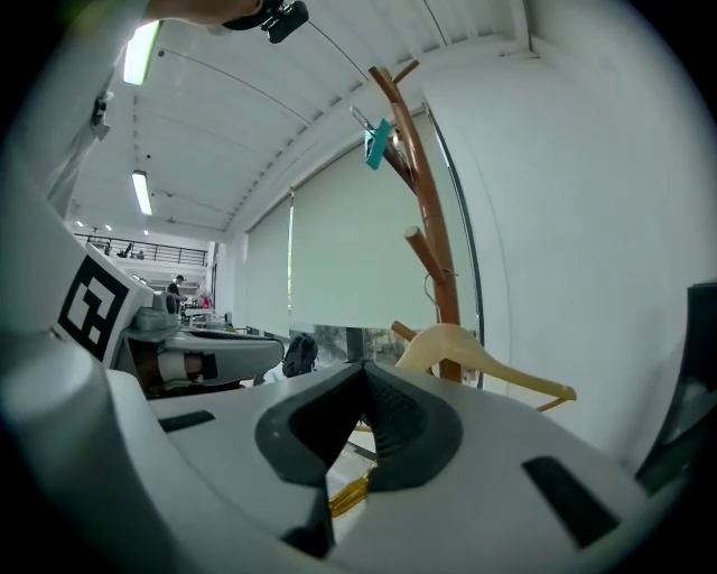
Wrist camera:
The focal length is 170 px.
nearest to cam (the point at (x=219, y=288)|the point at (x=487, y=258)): point at (x=487, y=258)
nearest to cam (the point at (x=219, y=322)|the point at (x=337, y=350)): point at (x=337, y=350)
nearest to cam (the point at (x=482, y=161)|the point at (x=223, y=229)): point at (x=482, y=161)
